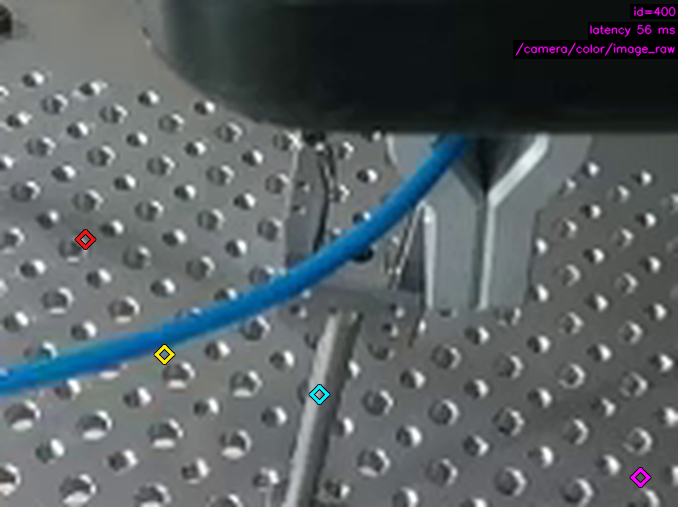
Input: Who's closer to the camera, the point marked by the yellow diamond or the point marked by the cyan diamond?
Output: the point marked by the cyan diamond
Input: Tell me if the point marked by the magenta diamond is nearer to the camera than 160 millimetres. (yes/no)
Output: no
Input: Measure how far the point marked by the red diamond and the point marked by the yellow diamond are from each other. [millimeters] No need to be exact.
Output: approximately 49 millimetres
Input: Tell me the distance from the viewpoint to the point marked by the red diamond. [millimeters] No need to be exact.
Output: approximately 383 millimetres
